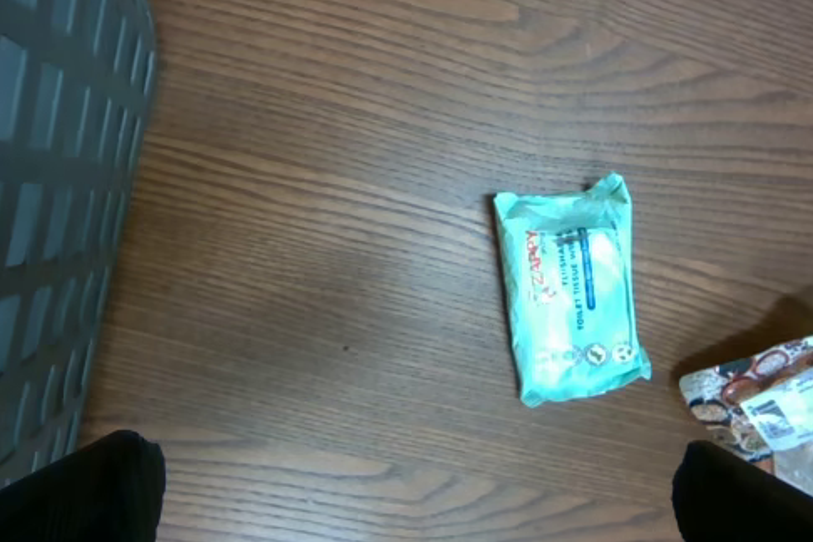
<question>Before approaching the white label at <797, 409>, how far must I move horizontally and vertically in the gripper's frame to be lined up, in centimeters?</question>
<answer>Right by 22.1 cm / down by 13.5 cm</answer>
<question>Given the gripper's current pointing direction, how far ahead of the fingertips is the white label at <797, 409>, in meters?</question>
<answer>0.175 m</answer>
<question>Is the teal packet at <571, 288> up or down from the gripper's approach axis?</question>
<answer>Down</answer>
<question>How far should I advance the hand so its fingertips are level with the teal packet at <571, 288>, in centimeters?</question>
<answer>20.3 cm</answer>
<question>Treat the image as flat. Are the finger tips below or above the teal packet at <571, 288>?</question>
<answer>Below</answer>
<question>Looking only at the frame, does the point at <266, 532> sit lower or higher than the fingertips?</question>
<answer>Lower</answer>
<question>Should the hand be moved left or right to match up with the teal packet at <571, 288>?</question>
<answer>Right</answer>
